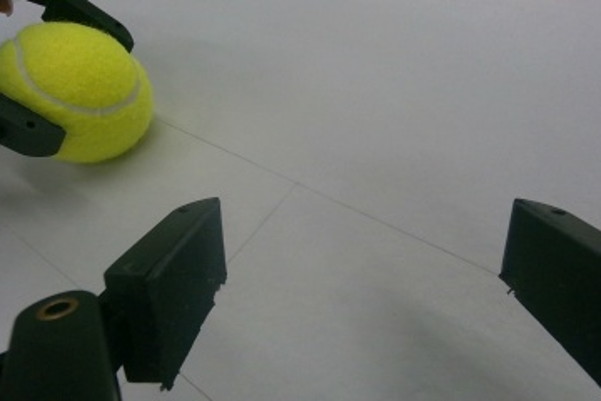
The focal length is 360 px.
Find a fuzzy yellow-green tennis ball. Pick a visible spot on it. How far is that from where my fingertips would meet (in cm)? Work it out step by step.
Where the fingertips would meet: pixel (358, 221), depth: about 11.2 cm
Fuzzy yellow-green tennis ball: pixel (64, 69), depth: about 15.6 cm
Forward = object depth - fingertip depth = 15.6 - 11.2 = 4.4 cm
Right of the fingertips: about -12.4 cm
Down from the fingertips: about -6.3 cm
Total distance = sqrt(forward^2 + right^2 + down^2) = sqrt(4.4^2 + (-12.4)^2 + (-6.3)^2) = 14.6 cm
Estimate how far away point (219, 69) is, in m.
0.25
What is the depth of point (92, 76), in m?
0.16
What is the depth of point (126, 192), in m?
0.18
